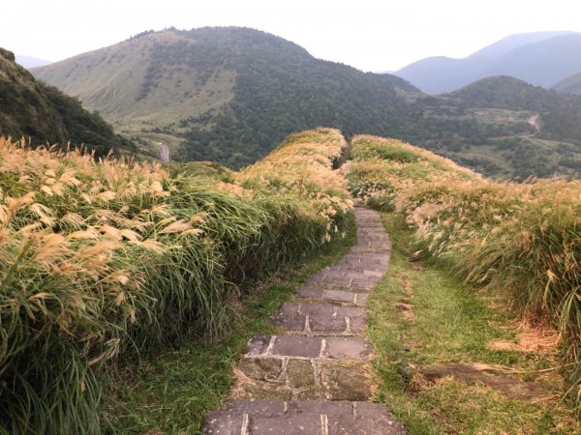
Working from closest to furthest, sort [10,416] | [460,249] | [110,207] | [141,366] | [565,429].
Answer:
[10,416], [565,429], [141,366], [110,207], [460,249]

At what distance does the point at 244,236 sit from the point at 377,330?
68.8 inches

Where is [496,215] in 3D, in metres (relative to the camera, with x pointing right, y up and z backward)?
(3.42, 0.04, -6.61)

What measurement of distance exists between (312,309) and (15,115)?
76.7ft

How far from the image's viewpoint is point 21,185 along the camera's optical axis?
3828 mm

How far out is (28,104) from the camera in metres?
23.0

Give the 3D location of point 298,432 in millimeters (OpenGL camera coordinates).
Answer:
(55, -1429, -2641)

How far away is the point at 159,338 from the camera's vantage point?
333 centimetres

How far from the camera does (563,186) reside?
6.01 m

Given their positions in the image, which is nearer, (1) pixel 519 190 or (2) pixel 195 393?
(2) pixel 195 393

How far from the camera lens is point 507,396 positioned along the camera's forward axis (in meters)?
2.99

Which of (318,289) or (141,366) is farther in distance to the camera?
(318,289)

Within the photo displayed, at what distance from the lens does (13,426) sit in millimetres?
1908

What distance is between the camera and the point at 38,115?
23344 millimetres

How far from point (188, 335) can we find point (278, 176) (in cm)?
564

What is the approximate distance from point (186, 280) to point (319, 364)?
1.37 meters

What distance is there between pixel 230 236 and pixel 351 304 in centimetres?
179

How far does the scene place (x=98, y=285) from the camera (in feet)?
7.82

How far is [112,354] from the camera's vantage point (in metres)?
2.25

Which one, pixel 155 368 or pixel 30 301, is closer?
pixel 30 301

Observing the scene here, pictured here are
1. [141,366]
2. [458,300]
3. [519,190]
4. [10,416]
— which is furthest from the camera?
[519,190]

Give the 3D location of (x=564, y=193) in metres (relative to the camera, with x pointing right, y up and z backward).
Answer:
(3.25, 0.28, -4.73)

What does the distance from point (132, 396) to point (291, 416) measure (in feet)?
3.72
